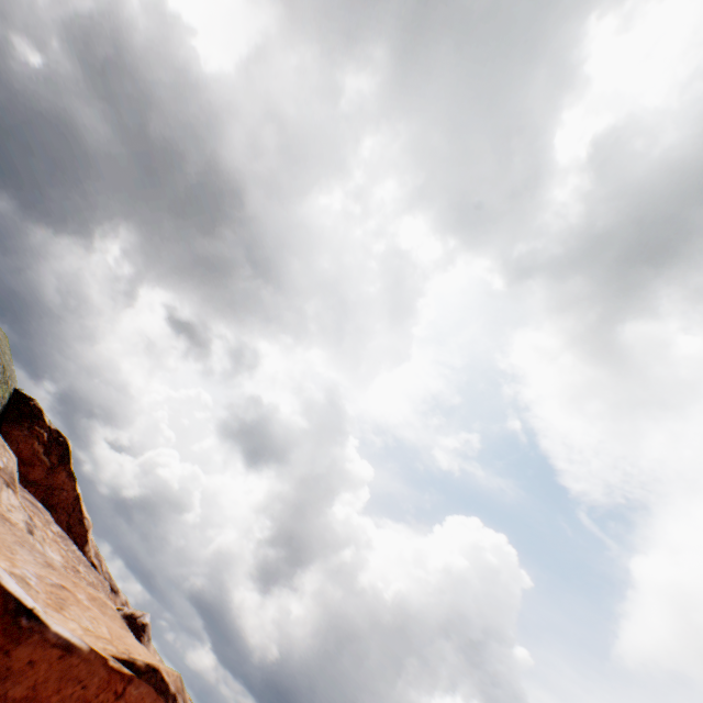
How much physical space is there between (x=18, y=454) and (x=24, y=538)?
4007cm

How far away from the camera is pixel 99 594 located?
1495 cm

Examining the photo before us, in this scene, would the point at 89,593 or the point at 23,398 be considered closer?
the point at 89,593

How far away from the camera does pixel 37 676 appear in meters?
8.53

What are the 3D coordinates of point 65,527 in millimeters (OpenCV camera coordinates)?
(-36887, 22727, 45312)

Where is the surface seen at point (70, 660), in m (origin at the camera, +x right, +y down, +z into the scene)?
(-7.27, 8.01, 9.11)

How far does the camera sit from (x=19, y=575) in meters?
10.7

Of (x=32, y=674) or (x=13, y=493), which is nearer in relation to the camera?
(x=32, y=674)

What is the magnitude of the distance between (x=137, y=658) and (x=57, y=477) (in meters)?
47.1

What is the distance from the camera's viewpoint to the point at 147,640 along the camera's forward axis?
992 inches

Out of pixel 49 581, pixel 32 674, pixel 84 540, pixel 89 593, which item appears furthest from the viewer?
pixel 84 540

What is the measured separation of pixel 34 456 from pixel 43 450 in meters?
1.20

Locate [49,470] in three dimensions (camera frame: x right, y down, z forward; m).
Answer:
(-38.90, 15.37, 45.34)

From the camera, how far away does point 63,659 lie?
353 inches

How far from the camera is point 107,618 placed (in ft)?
44.2

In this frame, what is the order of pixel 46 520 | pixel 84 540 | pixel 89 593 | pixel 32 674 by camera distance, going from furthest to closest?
pixel 84 540
pixel 46 520
pixel 89 593
pixel 32 674

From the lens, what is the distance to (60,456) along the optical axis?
47094 millimetres

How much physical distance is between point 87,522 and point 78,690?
5021 centimetres

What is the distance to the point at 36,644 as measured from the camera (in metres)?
8.53

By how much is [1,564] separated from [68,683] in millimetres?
4062

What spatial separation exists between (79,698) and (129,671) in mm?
1295

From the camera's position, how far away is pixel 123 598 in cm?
5375

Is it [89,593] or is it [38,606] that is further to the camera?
[89,593]
